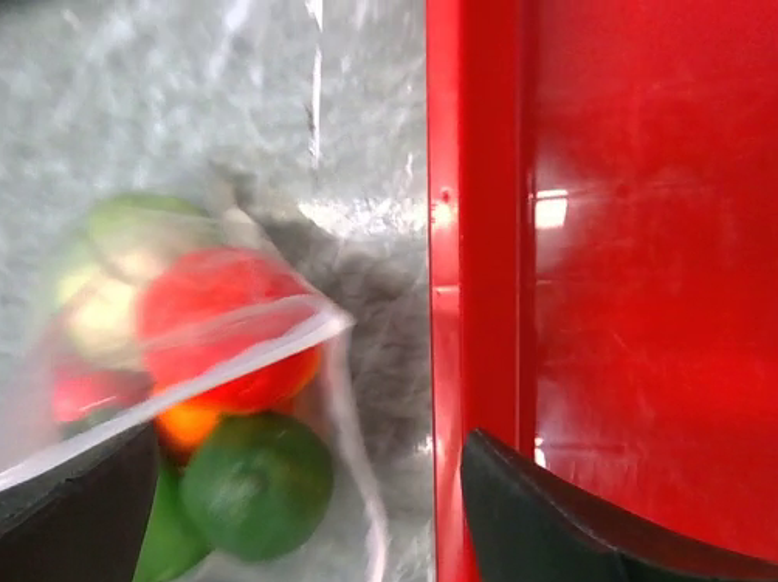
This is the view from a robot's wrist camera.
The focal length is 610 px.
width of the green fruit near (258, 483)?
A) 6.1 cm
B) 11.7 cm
A) 6.1 cm
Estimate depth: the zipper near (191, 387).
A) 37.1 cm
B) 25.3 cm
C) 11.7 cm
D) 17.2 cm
B) 25.3 cm
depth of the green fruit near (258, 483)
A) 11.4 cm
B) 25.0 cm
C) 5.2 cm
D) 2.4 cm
B) 25.0 cm
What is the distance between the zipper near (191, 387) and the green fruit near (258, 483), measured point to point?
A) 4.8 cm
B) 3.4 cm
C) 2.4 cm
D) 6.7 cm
A) 4.8 cm
